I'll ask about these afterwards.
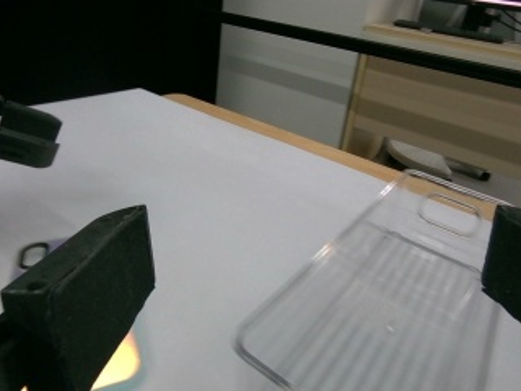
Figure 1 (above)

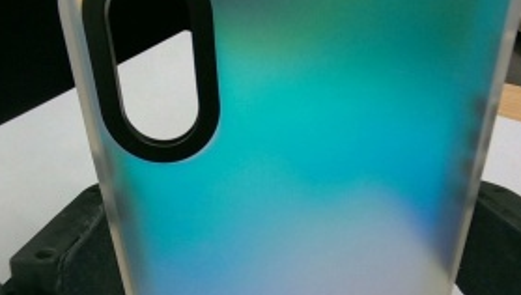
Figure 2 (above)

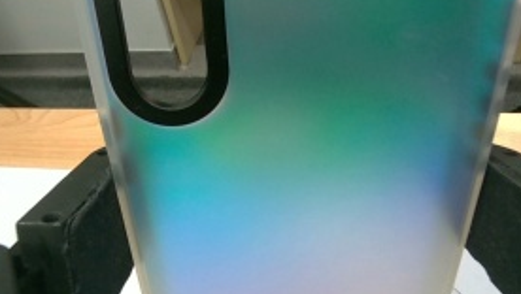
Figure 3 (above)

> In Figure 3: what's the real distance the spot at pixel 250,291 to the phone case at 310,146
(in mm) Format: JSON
{"result_mm": 34}
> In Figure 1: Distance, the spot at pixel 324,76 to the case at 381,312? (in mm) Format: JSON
{"result_mm": 1399}
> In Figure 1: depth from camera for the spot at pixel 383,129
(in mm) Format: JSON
{"result_mm": 1479}
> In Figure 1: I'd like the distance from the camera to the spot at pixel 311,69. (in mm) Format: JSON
{"result_mm": 1536}
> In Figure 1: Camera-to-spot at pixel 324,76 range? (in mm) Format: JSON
{"result_mm": 1513}
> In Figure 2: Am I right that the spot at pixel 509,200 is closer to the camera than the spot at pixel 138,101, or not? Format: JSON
{"result": true}
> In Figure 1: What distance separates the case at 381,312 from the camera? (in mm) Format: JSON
{"result_mm": 267}
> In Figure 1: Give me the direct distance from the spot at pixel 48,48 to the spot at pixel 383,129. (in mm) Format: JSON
{"result_mm": 1273}
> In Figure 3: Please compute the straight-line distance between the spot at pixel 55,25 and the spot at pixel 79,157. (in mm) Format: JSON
{"result_mm": 1271}
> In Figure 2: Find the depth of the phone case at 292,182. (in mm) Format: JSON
{"result_mm": 66}
